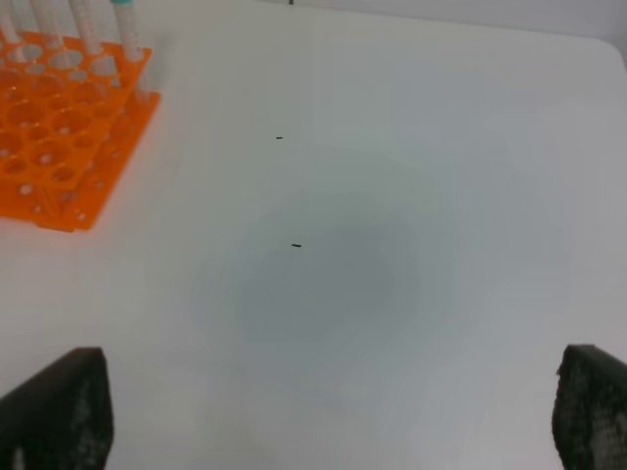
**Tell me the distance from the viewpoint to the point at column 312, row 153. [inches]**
21.7 inches

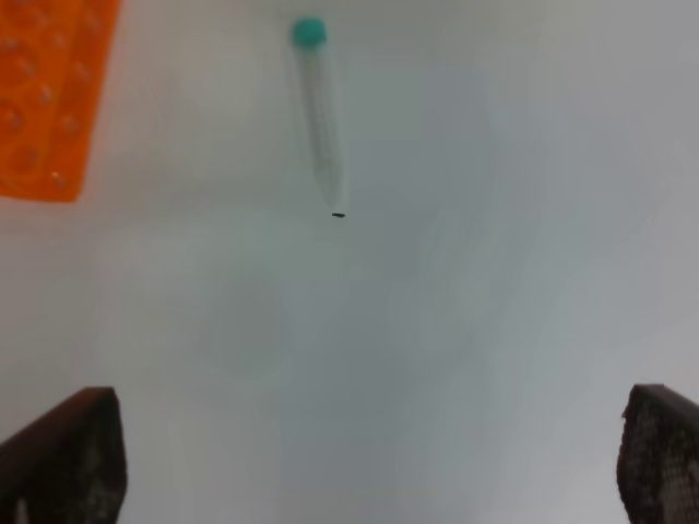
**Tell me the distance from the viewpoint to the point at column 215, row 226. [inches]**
16.1 inches

